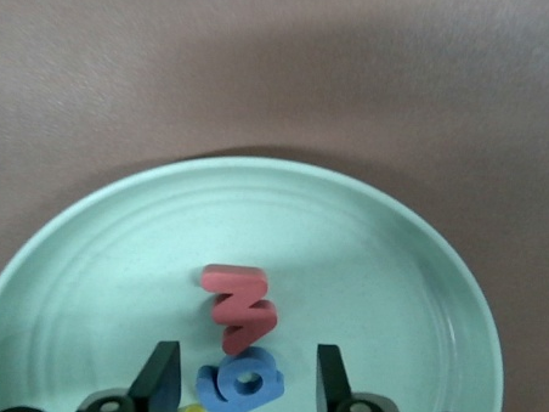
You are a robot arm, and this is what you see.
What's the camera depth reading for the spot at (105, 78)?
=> 16.8 cm
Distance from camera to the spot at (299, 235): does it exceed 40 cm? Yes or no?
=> no
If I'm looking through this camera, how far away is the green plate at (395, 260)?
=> 18.1 cm
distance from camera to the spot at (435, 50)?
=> 17.2 cm
